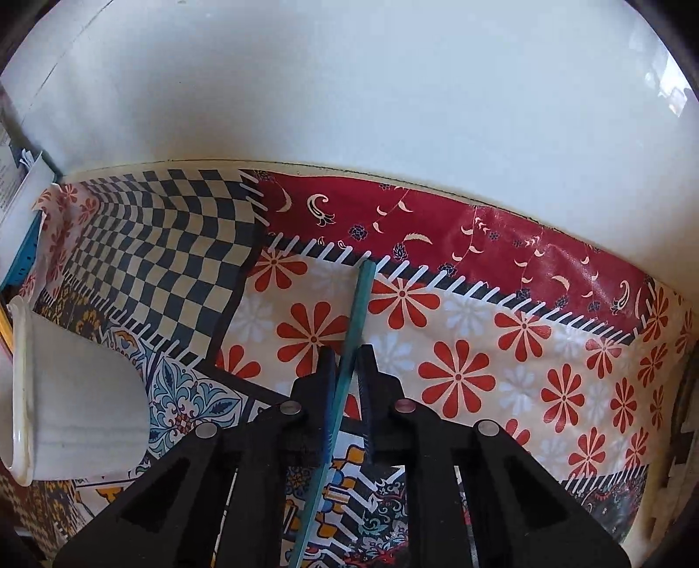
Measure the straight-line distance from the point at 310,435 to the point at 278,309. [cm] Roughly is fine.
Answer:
8
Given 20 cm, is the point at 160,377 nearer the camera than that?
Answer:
Yep
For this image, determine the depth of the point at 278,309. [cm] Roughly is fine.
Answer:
14
